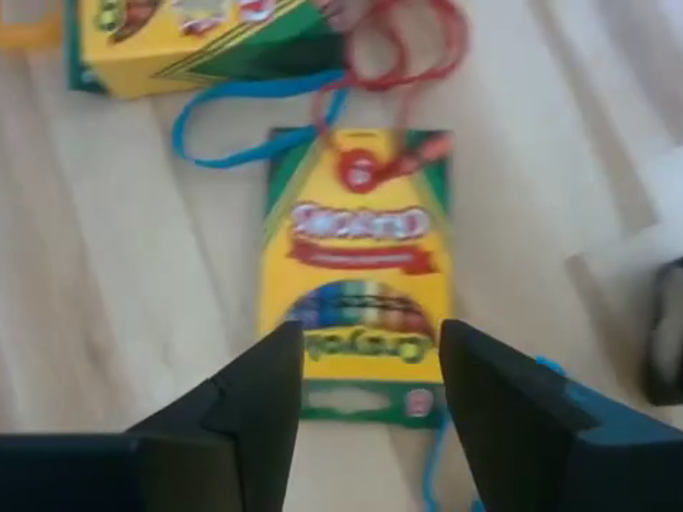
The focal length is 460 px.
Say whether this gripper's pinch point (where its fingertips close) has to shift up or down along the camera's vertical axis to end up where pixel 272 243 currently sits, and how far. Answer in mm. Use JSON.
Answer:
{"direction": "up", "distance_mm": 25}

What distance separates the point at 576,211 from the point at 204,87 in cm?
16.4

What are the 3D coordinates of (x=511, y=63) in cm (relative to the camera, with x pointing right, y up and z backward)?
(7.3, 8.3, -20.0)

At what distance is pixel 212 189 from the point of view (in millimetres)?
191

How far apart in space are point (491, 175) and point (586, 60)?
0.068 metres

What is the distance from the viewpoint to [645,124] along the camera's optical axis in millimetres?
196

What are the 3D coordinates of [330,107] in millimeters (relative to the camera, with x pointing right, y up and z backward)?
(-5, 63, -195)

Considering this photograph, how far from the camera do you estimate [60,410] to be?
0.584 feet

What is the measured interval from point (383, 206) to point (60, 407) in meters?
0.150

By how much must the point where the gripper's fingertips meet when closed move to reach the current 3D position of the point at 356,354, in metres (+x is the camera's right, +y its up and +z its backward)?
(-0.003, -0.016, -0.061)

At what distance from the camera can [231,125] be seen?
0.195 m

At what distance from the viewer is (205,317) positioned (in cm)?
18.3

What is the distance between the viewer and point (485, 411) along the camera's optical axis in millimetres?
82

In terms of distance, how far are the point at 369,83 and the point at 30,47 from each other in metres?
0.150

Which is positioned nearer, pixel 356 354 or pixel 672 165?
pixel 356 354

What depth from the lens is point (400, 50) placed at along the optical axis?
0.199 metres

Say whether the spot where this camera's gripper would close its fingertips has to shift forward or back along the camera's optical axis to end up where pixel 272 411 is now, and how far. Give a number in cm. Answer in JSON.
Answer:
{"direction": "back", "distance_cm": 3.6}

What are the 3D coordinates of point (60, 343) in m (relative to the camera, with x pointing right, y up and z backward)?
(-0.113, -0.035, -0.182)

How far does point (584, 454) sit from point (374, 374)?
0.116 meters

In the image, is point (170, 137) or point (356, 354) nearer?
point (356, 354)

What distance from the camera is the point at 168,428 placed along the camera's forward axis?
0.188ft

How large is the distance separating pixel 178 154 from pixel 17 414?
122 millimetres

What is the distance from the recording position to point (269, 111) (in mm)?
196

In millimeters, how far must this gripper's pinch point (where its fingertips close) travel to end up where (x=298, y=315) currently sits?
67

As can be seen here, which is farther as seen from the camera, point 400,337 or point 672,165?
point 672,165
